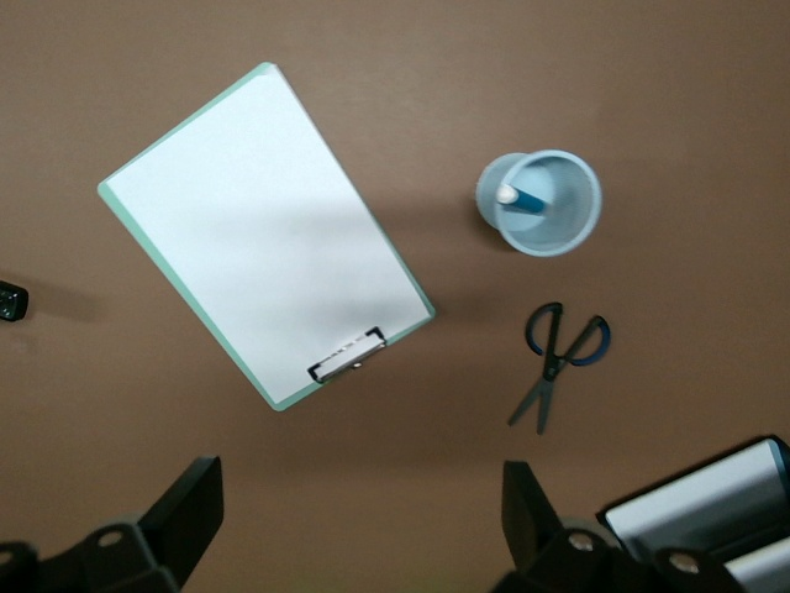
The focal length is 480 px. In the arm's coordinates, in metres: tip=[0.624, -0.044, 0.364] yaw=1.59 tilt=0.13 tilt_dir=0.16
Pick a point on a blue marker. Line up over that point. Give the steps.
Blue marker: pixel (523, 199)
Going straight down, the gripper lands at: (378, 271)
Error right in the image ~ 0.131 m
Error up in the image ~ 0.079 m
Image right, in the arm's axes = (cos(yaw), sin(yaw)) = (cos(1.59), sin(1.59)) = (-0.019, 1.000)
Image up, in the arm's axes = (-sin(yaw), cos(yaw)) = (-1.000, -0.019)
Move = error right * image right + error up * image up = 0.131 * (-0.019, 1.000) + 0.079 * (-1.000, -0.019) = (-0.081, 0.129) m
New position = tip + move = (0.624, -0.044) + (-0.081, 0.129) = (0.543, 0.085) m
Length of the move = sqrt((-0.081)**2 + 0.129**2) = 0.152 m
Lined up to begin with (within 0.02 m)? 0.152 >= 0.02, so no
